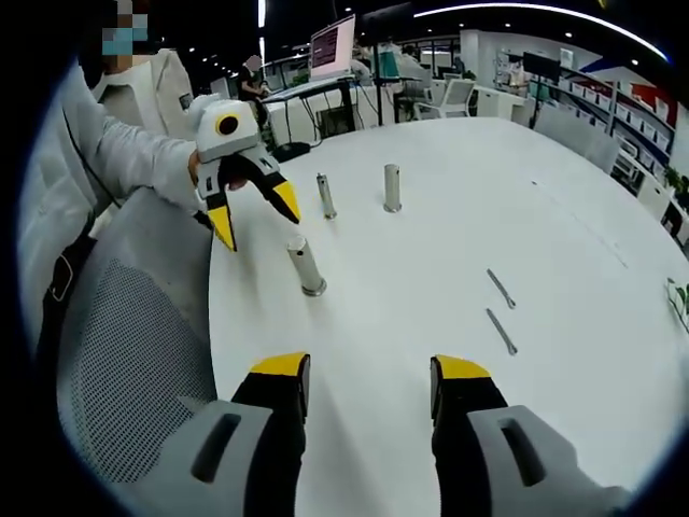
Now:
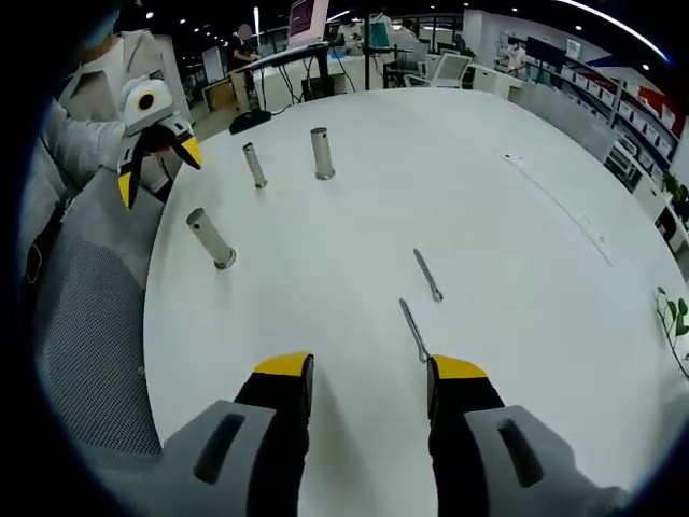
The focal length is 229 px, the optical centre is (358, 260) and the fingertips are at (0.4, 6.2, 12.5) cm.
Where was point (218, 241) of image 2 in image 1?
[312, 269]
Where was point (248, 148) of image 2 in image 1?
[322, 179]
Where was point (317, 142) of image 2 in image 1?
[389, 178]
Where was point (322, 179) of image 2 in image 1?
[390, 211]
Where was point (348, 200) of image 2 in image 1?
[416, 230]
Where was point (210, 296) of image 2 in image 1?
[306, 323]
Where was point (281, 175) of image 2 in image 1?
[347, 206]
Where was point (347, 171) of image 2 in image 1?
[409, 201]
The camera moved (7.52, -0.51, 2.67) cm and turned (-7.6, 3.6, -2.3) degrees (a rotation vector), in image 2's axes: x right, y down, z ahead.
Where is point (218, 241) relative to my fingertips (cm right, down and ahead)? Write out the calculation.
Same point in image 1: (312, 269)
Lens distortion: too large to triangulate
Depth ≈ 18.5 cm
Right of the camera ≈ -13.1 cm
Down from the camera ≈ -1.8 cm
Offset = (right, down, depth) - fingertips = (-13.1, -1.8, 18.5) - (0.4, 6.2, 12.5) = (-13.5, -8.0, 6.0) cm
Would closing now pinch that exact spot? no
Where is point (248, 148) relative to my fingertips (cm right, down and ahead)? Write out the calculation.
Same point in image 1: (322, 179)
Lens distortion: too large to triangulate
Depth ≈ 23.3 cm
Right of the camera ≈ -13.5 cm
Down from the camera ≈ -13.8 cm
Offset = (right, down, depth) - fingertips = (-13.5, -13.8, 23.3) - (0.4, 6.2, 12.5) = (-13.9, -20.0, 10.8) cm
Would closing now pinch that exact spot? no
